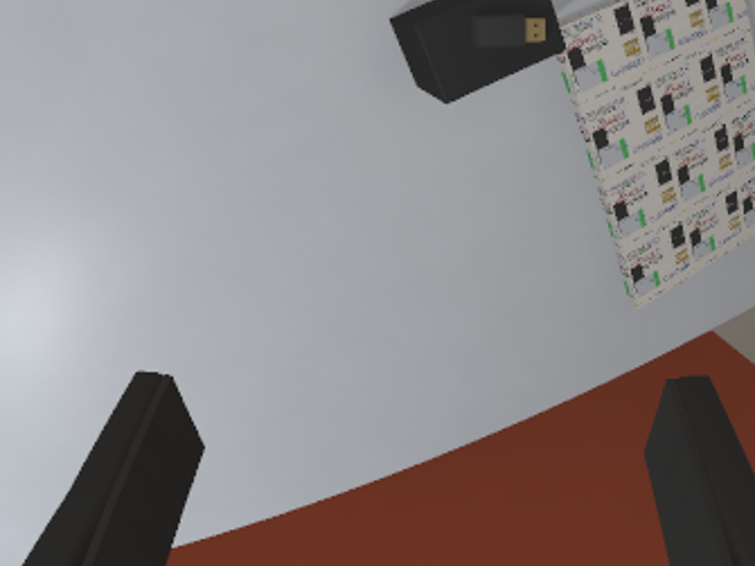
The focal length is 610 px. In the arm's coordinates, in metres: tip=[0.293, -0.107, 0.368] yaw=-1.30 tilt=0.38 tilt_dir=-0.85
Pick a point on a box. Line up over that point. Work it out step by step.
Box: at (454, 34)
Where the gripper would land: (292, 109)
Offset right in the image ≈ 0.081 m
Offset up in the image ≈ 0.044 m
Image right, in the arm's axes = (cos(yaw), sin(yaw)) = (cos(-1.30), sin(-1.30)) = (0.267, -0.964)
Image up, in the arm's axes = (-sin(yaw), cos(yaw)) = (0.964, 0.267)
Move = offset right * image right + offset up * image up = 0.081 * (0.267, -0.964) + 0.044 * (0.964, 0.267) = (0.064, -0.066) m
New position = tip + move = (0.293, -0.107) + (0.064, -0.066) = (0.357, -0.173) m
Distance to move = sqrt(0.064^2 + (-0.066)^2) = 0.092 m
Lined up before the move (within 0.02 m)? 0.092 >= 0.02, so no
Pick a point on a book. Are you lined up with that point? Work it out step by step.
Book: at (672, 122)
Where the gripper would land: (292, 109)
Offset right in the image ≈ 0.264 m
Offset up in the image ≈ -0.028 m
Image right, in the arm's axes = (cos(yaw), sin(yaw)) = (cos(-1.30), sin(-1.30)) = (0.267, -0.964)
Image up, in the arm's axes = (-sin(yaw), cos(yaw)) = (0.964, 0.267)
Move = offset right * image right + offset up * image up = 0.264 * (0.267, -0.964) + (-0.028) * (0.964, 0.267) = (0.043, -0.262) m
New position = tip + move = (0.293, -0.107) + (0.043, -0.262) = (0.336, -0.369) m
Distance to move = sqrt(0.043^2 + (-0.262)^2) = 0.266 m
Lined up (within 0.02 m)? 0.266 >= 0.02, so no
